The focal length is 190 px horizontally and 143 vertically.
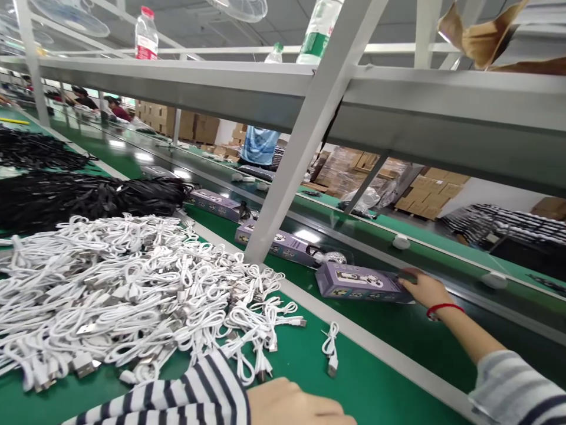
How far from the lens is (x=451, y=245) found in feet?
3.37

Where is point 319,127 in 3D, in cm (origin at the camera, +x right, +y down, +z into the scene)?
(5.6, -16.9, 27.8)

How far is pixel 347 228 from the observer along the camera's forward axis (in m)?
1.13

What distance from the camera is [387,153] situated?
916mm

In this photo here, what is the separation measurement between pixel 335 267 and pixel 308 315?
5.54 inches

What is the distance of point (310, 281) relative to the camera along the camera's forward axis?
0.51 m

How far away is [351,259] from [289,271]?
17.6 cm

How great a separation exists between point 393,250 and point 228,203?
0.75 m

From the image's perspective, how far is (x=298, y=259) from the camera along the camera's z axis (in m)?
0.48

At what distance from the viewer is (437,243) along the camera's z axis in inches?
39.62

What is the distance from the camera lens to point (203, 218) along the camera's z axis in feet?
2.27

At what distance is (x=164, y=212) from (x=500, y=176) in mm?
1193

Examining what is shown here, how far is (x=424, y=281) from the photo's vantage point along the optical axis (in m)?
0.36

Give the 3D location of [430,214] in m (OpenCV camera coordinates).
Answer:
(3.917, 0.066, 4.764)

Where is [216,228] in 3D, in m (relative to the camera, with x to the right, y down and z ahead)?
(-0.243, 0.078, 0.691)

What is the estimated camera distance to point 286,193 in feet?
1.08

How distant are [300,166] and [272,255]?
1.088ft

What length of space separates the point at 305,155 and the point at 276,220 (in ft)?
0.54
